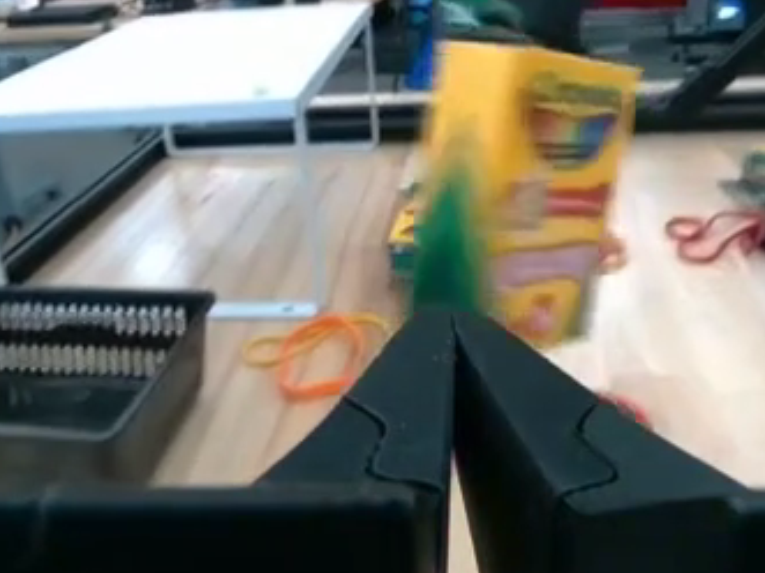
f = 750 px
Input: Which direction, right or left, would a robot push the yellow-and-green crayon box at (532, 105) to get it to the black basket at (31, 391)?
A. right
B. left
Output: B
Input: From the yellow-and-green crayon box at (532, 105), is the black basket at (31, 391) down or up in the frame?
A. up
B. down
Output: B
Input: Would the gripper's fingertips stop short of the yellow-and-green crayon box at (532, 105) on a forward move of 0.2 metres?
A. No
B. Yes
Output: A
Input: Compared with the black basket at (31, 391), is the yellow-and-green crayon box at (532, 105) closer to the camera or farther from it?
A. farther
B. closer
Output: B
